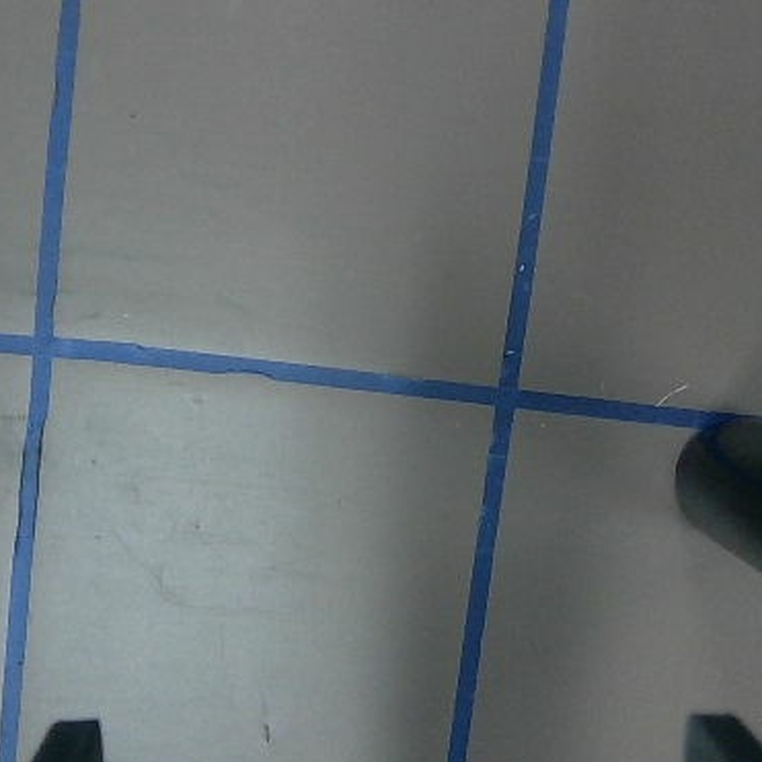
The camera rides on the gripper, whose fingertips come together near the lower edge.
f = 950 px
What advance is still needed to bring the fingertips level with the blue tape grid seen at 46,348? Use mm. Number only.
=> 339
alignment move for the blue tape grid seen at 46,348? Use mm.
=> left by 151; up by 48
